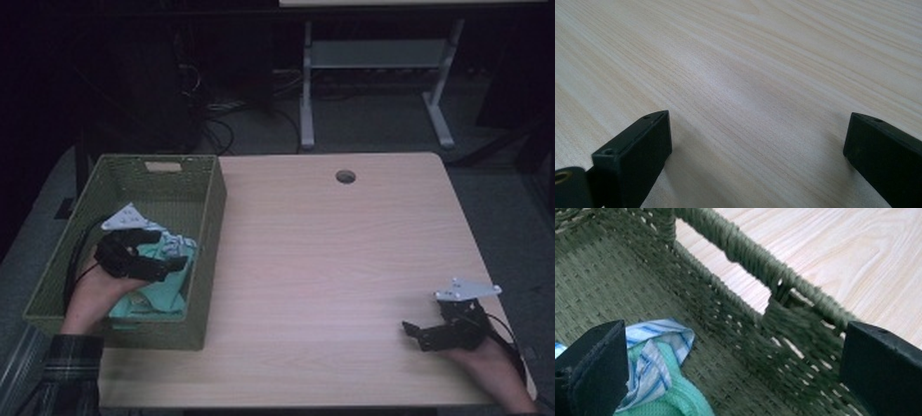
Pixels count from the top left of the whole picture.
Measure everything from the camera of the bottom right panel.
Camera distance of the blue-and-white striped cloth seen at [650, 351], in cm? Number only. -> 16.3
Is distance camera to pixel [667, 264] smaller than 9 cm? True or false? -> false
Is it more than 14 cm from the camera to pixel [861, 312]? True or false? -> true
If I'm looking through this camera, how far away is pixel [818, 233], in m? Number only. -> 0.324
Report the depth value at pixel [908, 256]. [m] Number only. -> 0.321
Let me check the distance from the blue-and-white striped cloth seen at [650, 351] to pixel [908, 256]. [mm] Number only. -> 295
